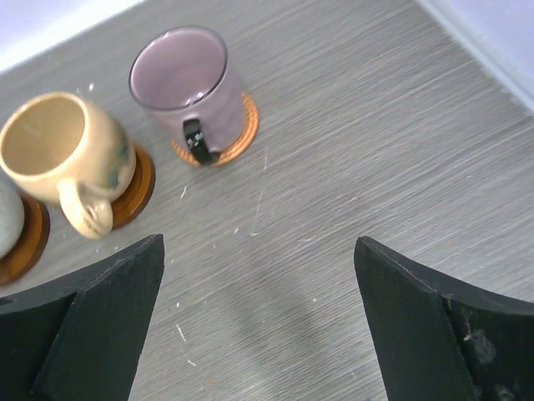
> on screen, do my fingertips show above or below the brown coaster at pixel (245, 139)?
Below
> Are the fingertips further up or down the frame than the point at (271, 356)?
Up
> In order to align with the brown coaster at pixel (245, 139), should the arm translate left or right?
Left
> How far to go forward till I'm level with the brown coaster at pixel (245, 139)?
18.7 cm
